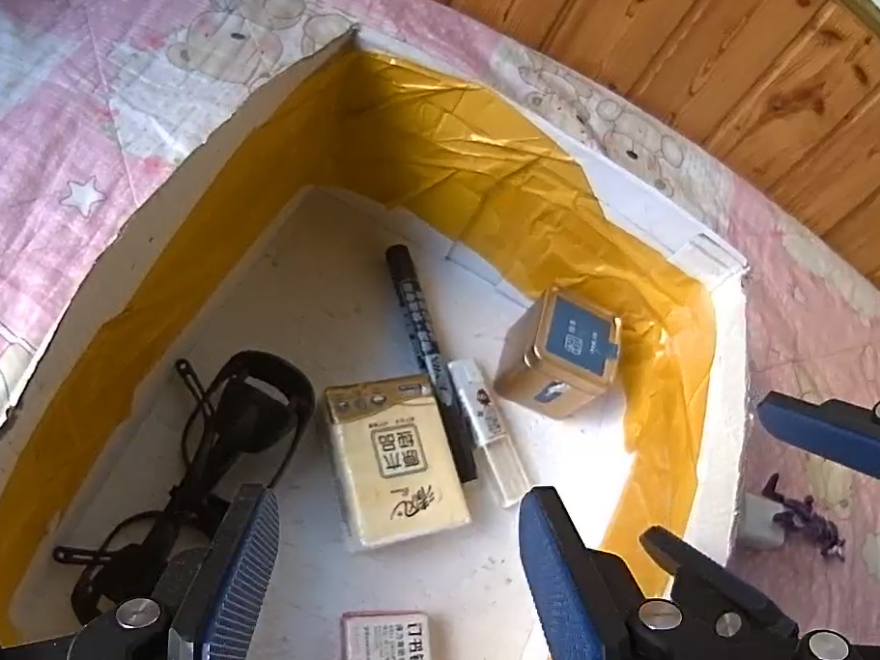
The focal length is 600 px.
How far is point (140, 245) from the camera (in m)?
0.184
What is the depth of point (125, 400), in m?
0.230
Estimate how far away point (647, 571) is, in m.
0.213
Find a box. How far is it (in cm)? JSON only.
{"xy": [559, 347], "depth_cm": 28.3}
